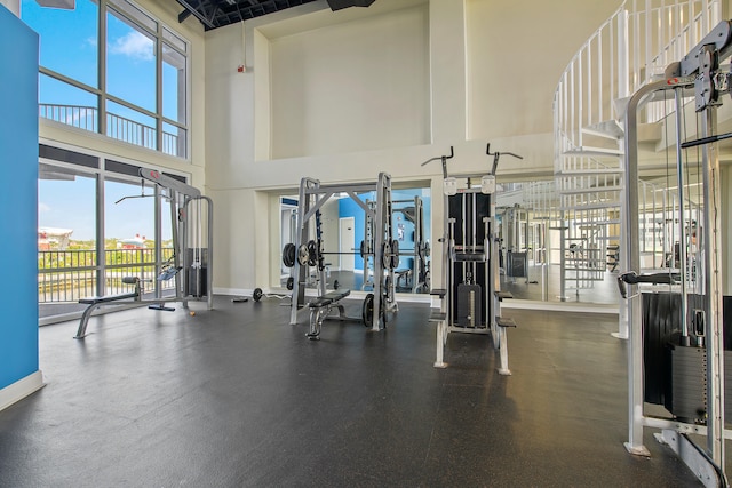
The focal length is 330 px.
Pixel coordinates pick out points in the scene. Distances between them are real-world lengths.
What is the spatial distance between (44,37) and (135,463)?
6.11m

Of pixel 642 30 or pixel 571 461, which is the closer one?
pixel 571 461

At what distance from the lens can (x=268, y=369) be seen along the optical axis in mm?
2959

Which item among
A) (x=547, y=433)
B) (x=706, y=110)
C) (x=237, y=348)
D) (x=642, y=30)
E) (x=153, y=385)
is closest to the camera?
(x=706, y=110)

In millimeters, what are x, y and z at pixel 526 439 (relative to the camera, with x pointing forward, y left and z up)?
(1884, -910, -1107)

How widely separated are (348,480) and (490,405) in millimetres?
1182

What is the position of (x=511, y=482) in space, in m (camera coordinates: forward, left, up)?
(1.54, -0.67, -1.11)

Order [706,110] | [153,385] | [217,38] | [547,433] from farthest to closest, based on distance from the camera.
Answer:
1. [217,38]
2. [153,385]
3. [547,433]
4. [706,110]

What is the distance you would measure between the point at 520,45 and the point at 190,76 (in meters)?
6.52

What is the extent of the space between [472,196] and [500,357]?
1.80 meters

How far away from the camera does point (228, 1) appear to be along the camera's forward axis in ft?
21.2

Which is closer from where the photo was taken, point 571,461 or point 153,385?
point 571,461

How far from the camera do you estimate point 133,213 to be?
5.85 metres

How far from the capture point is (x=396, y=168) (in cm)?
597

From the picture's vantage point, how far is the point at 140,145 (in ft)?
19.3

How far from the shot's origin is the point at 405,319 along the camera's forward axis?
4.84 meters

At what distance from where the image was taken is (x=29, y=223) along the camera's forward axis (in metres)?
2.53

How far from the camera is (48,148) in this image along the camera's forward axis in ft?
14.9

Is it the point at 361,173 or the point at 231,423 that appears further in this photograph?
the point at 361,173

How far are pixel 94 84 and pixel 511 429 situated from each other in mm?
7081

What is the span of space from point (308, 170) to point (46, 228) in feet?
13.3

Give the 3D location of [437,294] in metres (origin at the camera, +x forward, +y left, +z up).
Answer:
(3.30, -0.71, -0.50)

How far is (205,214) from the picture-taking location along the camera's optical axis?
7.23 meters
